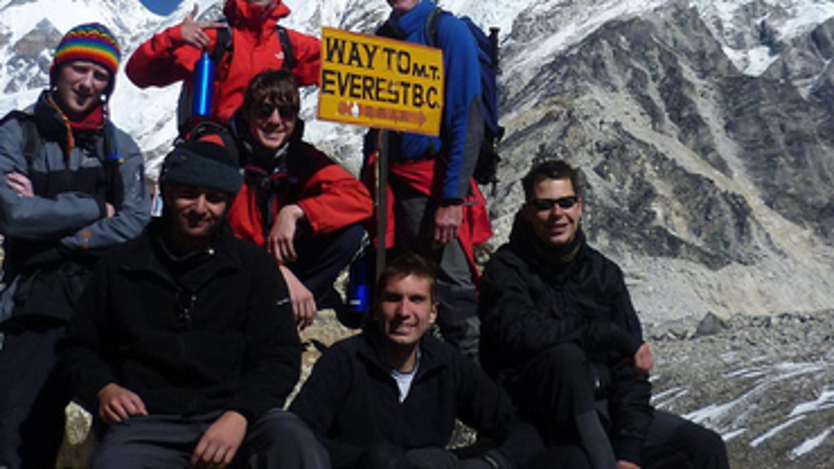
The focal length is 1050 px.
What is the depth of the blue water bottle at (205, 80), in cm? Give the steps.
Endpoints: (206, 51), (200, 118)
Physical span ≈ 36.9 cm
Apparent span = √((206 − 200)² + (118 − 51)²) = 67 px
Depth = focal length × physical span ÷ apparent span = 1050 × 36.9 ÷ 67 = 578.3 cm
